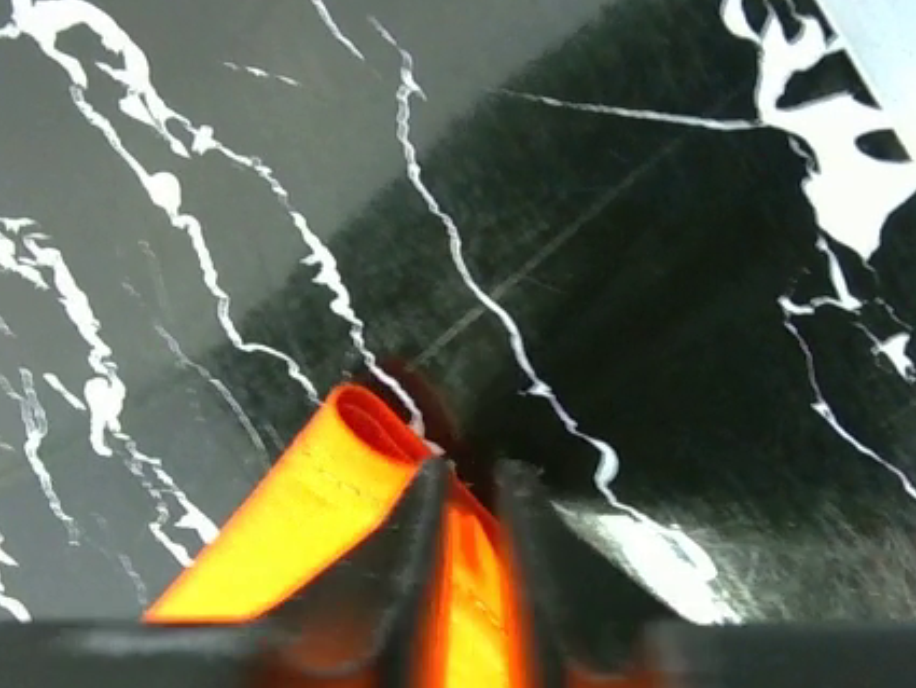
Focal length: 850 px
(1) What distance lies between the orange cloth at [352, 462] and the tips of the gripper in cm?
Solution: ~2.2 centimeters
